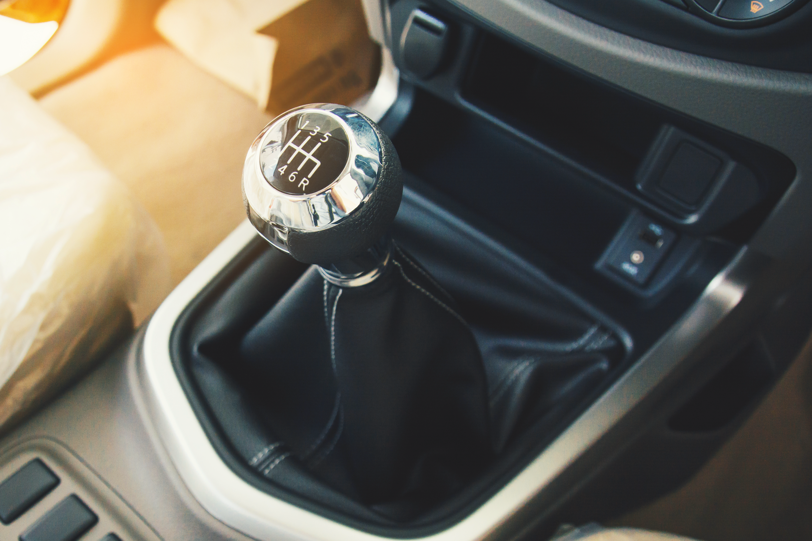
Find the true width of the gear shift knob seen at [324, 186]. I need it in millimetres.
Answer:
I'd say 51 millimetres.
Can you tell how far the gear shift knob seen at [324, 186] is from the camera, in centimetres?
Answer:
Estimated at 25.4 centimetres.
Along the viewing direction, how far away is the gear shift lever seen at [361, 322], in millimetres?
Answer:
The gear shift lever seen at [361, 322] sits about 314 millimetres away.
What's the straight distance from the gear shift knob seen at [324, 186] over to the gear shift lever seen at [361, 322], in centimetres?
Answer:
My estimate is 7.6 centimetres.
